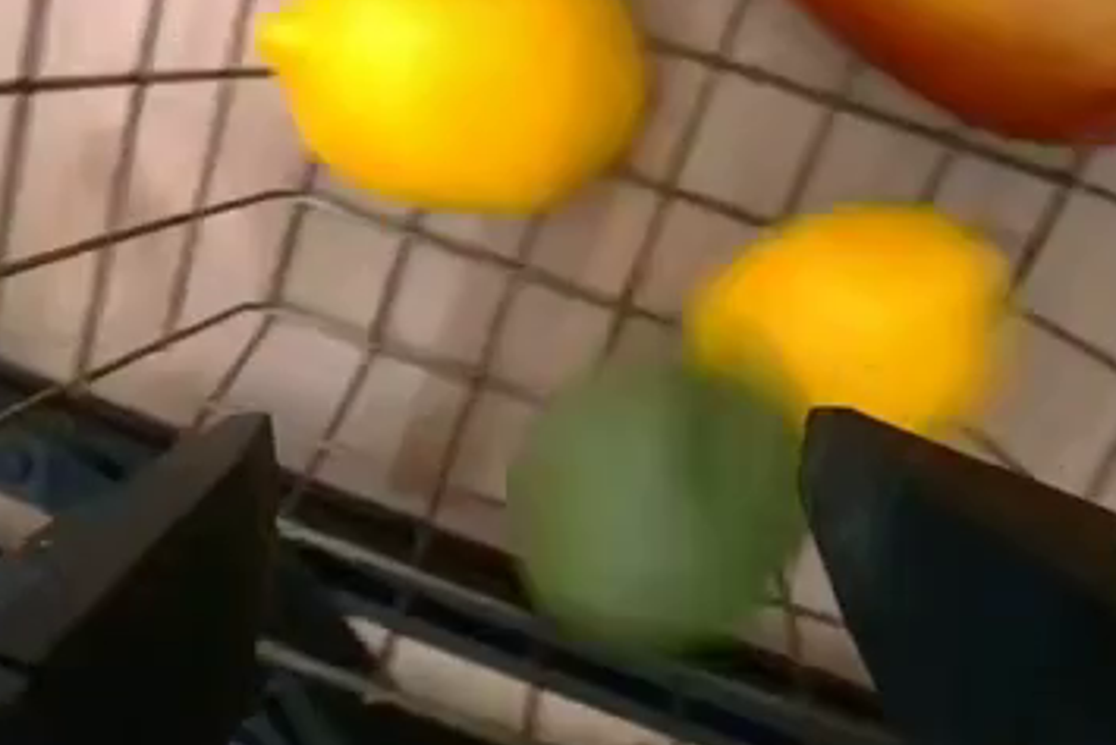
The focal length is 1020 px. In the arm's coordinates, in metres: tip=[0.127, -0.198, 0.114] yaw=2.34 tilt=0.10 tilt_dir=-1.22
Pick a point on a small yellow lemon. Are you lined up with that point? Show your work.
Small yellow lemon: at (847, 312)
Going straight down, the gripper lands at: (538, 205)
Offset right in the picture ≈ 0.051 m
Offset up in the picture ≈ -0.003 m
Picture right, in the arm's axes = (cos(yaw), sin(yaw)) = (cos(2.34), sin(2.34)) = (-0.696, 0.718)
Picture up, in the arm's axes = (-sin(yaw), cos(yaw)) = (-0.718, -0.696)
Move = offset right × picture right + offset up × picture up = 0.051 × (-0.696, 0.718) + (-0.003) × (-0.718, -0.696) = (-0.033, 0.039) m
New position = tip + move = (0.127, -0.198) + (-0.033, 0.039) = (0.094, -0.159) m
Length of the move = √((-0.033)² + 0.039²) = 0.051 m
Lined up (within 0.02 m)? 0.051 ≥ 0.02, so no
